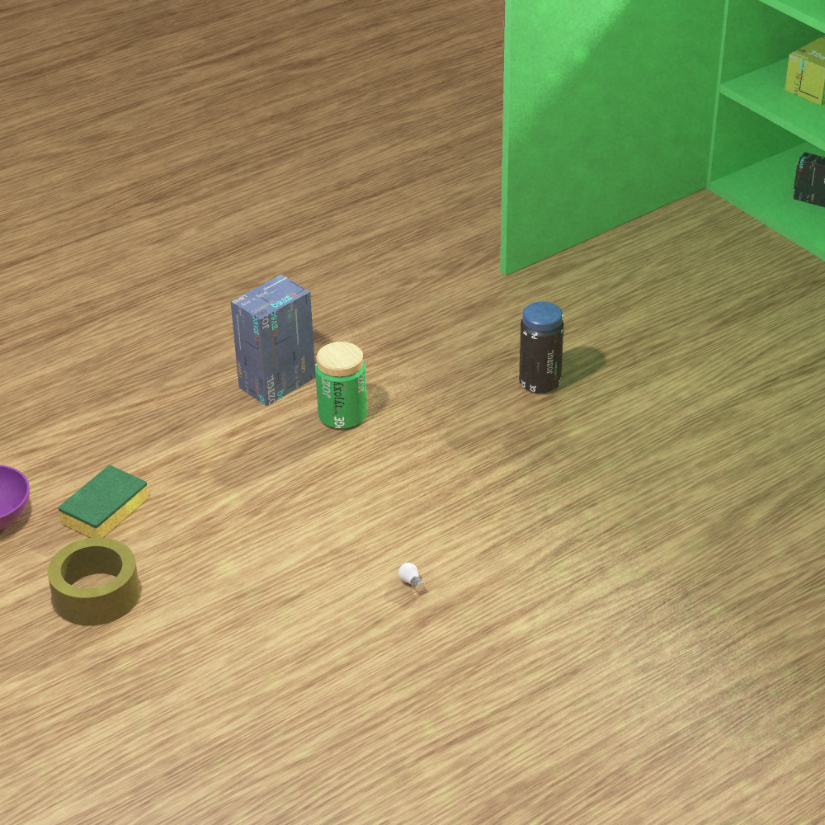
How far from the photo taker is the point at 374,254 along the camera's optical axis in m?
2.822

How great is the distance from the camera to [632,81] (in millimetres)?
2714

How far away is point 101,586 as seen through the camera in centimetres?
217.3

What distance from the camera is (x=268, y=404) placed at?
8.276ft

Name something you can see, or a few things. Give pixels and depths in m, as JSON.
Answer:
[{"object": "jar", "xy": [541, 347], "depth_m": 2.479}]

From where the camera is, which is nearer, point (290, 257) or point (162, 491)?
point (162, 491)

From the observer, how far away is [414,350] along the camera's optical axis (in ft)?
8.601

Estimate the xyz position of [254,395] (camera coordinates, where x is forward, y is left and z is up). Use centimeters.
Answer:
(253.3, 22.5, 2.4)

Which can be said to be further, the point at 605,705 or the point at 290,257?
the point at 290,257

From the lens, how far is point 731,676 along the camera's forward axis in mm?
2107

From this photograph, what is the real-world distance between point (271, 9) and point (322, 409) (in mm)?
1316

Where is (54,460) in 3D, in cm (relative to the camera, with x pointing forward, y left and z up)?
(243.6, 49.1, -6.6)

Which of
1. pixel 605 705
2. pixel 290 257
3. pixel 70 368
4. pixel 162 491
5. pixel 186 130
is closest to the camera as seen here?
pixel 605 705

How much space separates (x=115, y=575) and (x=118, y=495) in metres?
0.126

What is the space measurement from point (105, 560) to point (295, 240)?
79.4 centimetres

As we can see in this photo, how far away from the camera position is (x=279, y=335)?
2.471 m

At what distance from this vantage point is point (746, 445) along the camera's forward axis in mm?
2440

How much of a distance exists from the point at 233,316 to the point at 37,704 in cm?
64.3
